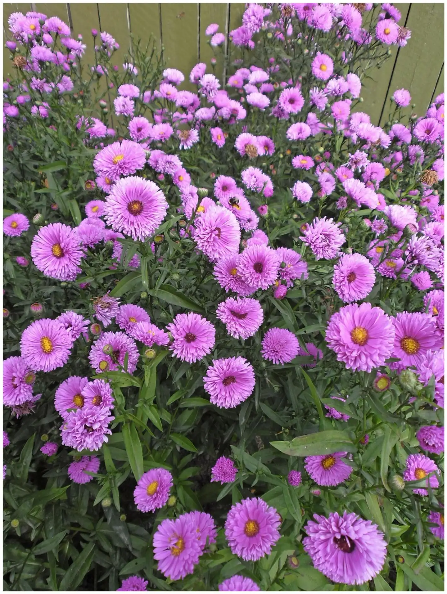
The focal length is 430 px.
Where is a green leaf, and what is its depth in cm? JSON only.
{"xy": [317, 443], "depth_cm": 24.3}
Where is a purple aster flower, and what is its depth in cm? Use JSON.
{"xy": [345, 547], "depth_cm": 22.2}
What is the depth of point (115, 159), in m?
0.304
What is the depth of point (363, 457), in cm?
25.3
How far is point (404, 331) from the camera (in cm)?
25.6
